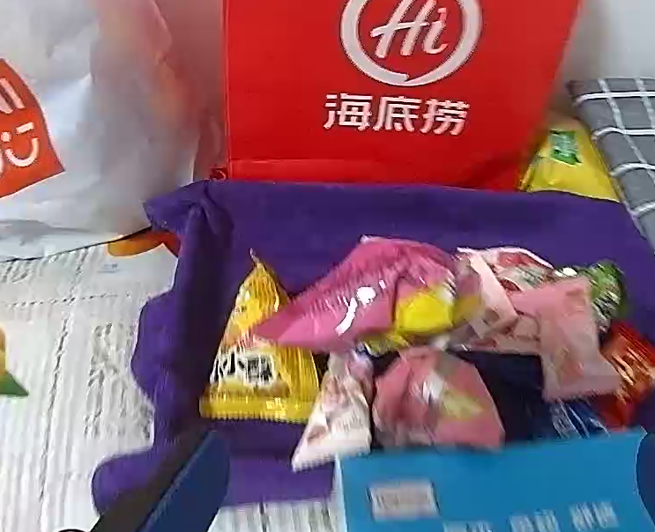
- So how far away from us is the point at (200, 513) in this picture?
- ~97 mm
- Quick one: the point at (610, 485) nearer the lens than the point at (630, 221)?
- yep
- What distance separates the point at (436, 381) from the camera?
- ~236 mm
